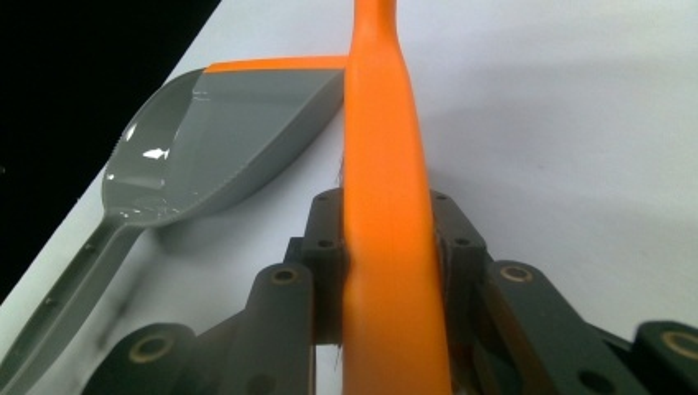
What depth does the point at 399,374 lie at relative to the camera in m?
0.065

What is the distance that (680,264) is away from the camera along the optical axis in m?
0.099

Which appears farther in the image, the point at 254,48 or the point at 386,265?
the point at 254,48

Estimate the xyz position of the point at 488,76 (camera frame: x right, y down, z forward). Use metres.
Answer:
(0.064, -0.055, 0.164)

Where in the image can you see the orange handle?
(387, 204)

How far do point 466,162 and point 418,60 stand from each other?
7.4cm

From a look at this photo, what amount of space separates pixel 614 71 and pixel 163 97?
0.304m

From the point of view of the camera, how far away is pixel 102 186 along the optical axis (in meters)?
0.230

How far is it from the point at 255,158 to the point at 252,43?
0.174 m

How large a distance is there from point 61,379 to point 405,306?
257mm

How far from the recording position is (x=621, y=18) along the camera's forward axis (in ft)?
0.471

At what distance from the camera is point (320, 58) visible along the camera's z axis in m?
0.236

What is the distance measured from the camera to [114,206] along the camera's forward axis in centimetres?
21.5

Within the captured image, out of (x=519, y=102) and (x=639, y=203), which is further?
(x=519, y=102)

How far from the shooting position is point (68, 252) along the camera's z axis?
0.976 feet

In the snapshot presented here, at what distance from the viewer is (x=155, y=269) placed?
0.223m

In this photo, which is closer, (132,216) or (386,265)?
(386,265)

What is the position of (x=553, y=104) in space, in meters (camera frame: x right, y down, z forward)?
(0.081, -0.037, 0.141)
